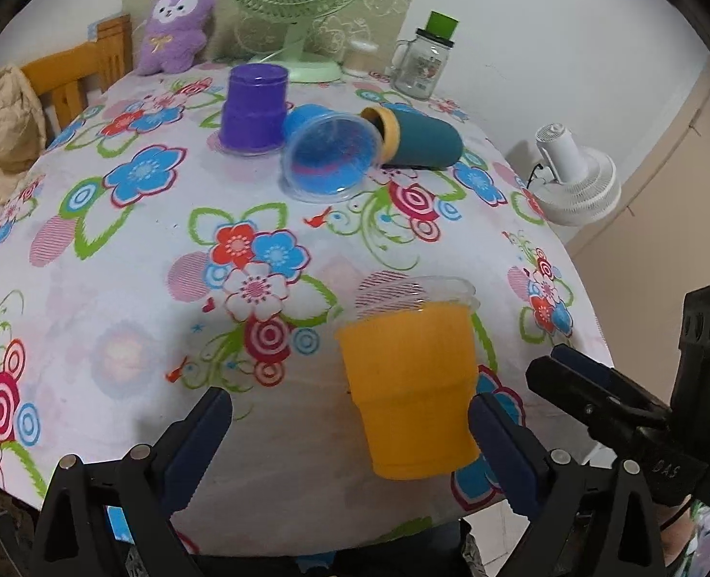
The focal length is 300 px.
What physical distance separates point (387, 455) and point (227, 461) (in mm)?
79

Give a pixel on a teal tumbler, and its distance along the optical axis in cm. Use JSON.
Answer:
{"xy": [417, 136], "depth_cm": 25.9}

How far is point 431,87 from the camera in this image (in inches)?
17.64

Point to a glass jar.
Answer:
(419, 64)

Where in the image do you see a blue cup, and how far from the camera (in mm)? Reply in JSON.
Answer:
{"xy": [328, 155], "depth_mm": 253}

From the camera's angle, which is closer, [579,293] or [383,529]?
[383,529]

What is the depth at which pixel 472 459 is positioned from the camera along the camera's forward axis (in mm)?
110

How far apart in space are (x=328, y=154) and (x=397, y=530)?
11.40 inches

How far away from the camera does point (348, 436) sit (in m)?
0.143

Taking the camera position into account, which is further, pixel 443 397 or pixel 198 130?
pixel 198 130

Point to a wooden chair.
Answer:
[75,83]

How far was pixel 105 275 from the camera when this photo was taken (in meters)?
0.148

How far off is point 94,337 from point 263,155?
21.1cm

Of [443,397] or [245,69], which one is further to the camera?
[245,69]

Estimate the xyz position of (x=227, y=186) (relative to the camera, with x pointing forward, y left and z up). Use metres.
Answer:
(0.218, 0.104, 0.086)

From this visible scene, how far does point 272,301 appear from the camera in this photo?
0.570ft

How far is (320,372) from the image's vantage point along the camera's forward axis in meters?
0.159

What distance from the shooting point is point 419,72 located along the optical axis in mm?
421

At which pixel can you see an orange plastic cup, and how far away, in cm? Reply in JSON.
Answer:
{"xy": [412, 394], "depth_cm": 11.1}

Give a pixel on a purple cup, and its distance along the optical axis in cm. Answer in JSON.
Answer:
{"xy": [254, 108], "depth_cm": 20.7}

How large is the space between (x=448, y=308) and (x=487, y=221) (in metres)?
0.212

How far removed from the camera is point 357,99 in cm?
38.9

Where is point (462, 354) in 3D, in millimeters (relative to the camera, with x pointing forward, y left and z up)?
(118, -46, -28)
